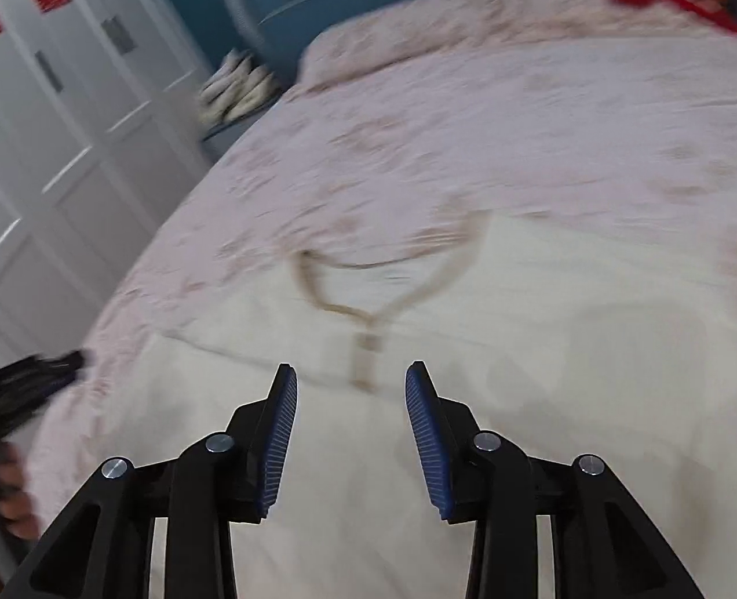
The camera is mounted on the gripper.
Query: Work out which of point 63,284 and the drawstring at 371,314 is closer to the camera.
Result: drawstring at 371,314
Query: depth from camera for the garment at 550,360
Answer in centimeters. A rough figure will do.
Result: 21
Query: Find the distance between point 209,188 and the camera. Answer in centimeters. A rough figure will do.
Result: 74
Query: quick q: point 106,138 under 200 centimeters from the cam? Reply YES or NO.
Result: YES
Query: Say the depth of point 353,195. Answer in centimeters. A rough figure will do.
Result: 45
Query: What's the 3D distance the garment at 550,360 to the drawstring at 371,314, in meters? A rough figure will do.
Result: 0.14
